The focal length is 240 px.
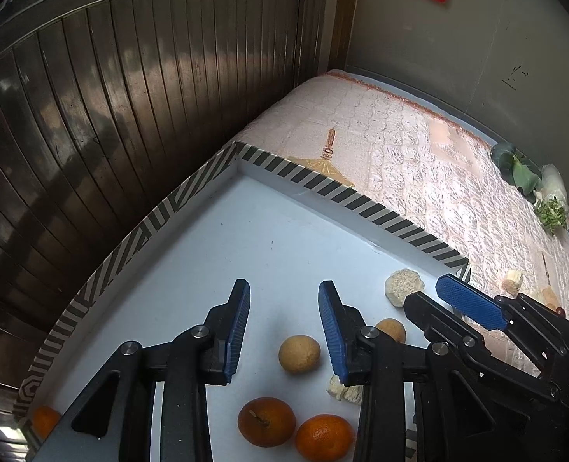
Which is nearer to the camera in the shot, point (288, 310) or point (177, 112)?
point (288, 310)

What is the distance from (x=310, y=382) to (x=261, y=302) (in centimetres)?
6.4

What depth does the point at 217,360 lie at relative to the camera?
0.223ft

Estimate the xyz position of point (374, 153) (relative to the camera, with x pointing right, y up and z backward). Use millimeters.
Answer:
(112, 96, -271)

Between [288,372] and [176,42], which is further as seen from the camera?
[176,42]

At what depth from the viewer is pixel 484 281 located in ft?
0.571

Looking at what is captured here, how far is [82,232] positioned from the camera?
6.70 inches

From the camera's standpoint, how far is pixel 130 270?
0.490ft

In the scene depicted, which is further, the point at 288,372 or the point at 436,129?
the point at 436,129

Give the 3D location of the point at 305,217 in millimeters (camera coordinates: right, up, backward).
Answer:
(18, 11, -201)

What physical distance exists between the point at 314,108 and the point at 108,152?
0.281 meters

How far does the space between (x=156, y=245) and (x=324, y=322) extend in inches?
5.36

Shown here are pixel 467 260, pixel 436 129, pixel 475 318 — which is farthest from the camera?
pixel 436 129

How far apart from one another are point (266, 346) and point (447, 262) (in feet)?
0.495

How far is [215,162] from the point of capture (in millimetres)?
187

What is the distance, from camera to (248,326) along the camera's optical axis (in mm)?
148

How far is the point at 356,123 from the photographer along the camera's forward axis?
1.010ft

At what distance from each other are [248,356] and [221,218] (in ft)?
0.363

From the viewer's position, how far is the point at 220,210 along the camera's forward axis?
0.653ft

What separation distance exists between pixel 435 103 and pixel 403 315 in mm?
627

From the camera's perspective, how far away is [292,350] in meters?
0.124

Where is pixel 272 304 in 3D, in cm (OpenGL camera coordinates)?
(-0.8, -5.0, -15.8)

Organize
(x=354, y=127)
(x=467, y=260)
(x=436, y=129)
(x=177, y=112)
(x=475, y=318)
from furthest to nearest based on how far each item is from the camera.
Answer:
(x=436, y=129)
(x=354, y=127)
(x=177, y=112)
(x=467, y=260)
(x=475, y=318)
